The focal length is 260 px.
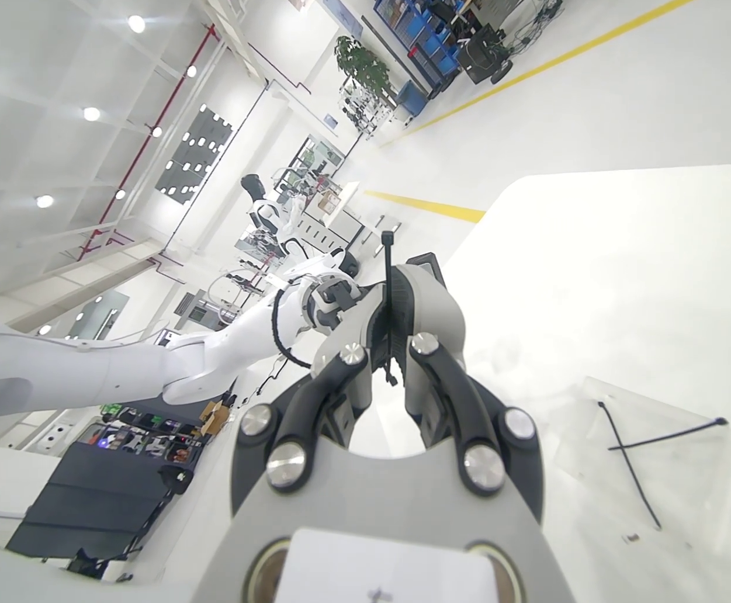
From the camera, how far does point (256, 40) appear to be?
4939mm

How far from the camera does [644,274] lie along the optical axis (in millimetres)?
278

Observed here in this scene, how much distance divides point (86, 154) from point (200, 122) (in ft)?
6.523

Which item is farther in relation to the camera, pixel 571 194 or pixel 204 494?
pixel 204 494

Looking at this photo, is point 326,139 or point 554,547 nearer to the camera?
point 554,547

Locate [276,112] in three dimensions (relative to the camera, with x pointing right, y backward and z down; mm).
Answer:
(-1931, -5610, -4192)

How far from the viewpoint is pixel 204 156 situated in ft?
18.981

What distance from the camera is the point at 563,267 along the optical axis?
1.188 feet

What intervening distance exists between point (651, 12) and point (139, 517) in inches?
290.09

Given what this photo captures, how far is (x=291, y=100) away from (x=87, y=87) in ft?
10.484

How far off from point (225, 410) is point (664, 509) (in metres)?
5.144

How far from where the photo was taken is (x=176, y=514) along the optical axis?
3909mm

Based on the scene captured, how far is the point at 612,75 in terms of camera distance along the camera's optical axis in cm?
131.9

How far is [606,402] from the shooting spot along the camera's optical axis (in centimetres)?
25.6

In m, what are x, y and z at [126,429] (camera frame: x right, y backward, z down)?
(-3.215, -4.019, 1.704)

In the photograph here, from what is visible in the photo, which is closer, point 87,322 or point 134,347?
point 134,347

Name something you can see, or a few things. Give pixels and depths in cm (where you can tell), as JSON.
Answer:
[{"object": "clear sheet", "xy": [681, 471]}, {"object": "desk", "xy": [575, 256], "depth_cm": 35.5}]

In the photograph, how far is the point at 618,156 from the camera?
42.57 inches
